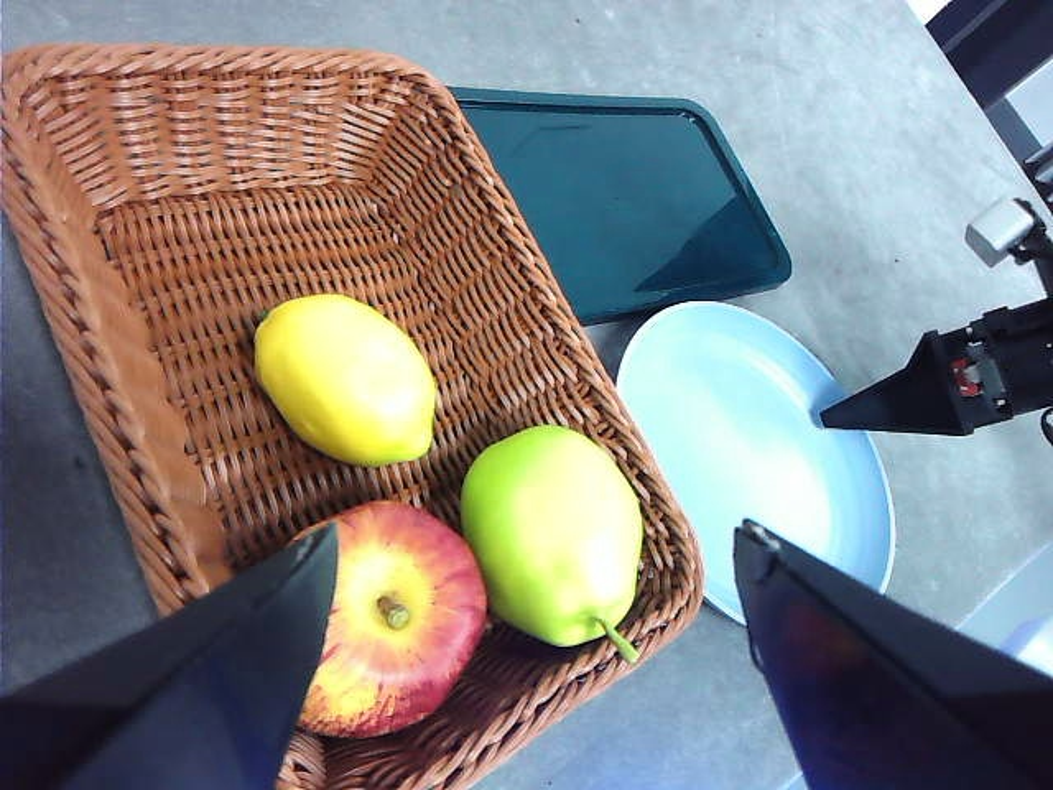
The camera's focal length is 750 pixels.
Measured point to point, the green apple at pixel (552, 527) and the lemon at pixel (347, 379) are 9.2 cm apart.
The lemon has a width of 6.6 cm.
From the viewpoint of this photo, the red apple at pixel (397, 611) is 23.5 cm away.
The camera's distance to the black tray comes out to 48.9 cm.
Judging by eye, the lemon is 27.3 cm from the camera.
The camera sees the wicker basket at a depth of 22.9 cm.
